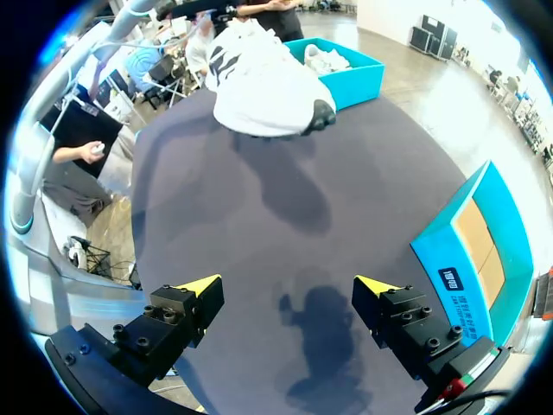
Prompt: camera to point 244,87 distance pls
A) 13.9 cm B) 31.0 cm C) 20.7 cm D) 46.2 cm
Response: A) 13.9 cm

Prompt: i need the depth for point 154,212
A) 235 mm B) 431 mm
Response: B) 431 mm

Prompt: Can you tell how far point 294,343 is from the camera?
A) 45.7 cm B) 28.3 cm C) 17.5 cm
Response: B) 28.3 cm

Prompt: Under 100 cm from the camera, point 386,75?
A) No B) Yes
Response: A) No

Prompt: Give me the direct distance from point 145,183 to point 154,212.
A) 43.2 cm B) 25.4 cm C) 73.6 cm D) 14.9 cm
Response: D) 14.9 cm

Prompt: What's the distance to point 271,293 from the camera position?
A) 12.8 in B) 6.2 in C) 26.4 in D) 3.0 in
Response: A) 12.8 in

